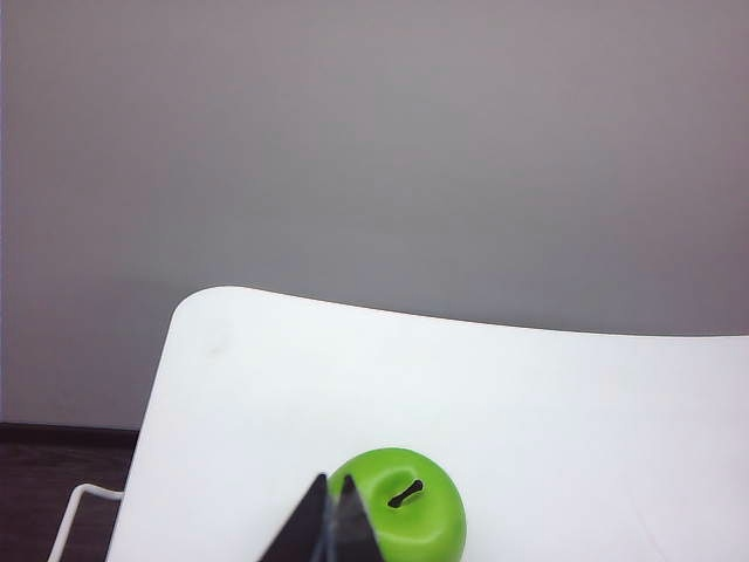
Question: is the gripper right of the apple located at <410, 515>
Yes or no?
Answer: No.

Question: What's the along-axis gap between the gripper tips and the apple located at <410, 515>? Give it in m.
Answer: Along the gripper's pointing direction, the apple located at <410, 515> lies ahead of the fingertips by 0.106 m.

